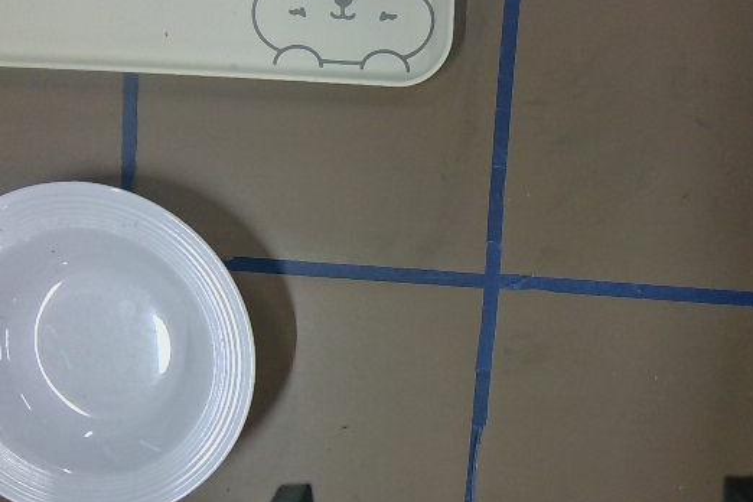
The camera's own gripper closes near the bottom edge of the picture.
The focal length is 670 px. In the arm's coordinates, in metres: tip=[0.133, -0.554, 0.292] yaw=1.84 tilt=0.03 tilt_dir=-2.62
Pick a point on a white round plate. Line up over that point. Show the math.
White round plate: pixel (126, 336)
Where the gripper would land: (487, 312)
Error right in the picture: about -0.243 m
Error up in the picture: about -0.012 m
Picture right, in the arm's axes = (cos(yaw), sin(yaw)) = (cos(1.84), sin(1.84)) = (-0.266, 0.964)
Picture up, in the arm's axes = (-sin(yaw), cos(yaw)) = (-0.964, -0.266)
Move = error right * picture right + error up * picture up = -0.243 * (-0.266, 0.964) + (-0.012) * (-0.964, -0.266) = (0.076, -0.231) m
Goal = tip + move = (0.133, -0.554) + (0.076, -0.231) = (0.209, -0.785) m
Length of the move = sqrt(0.076^2 + (-0.231)^2) = 0.243 m
Lined up before the move (within 0.02 m)? 0.243 >= 0.02, so no
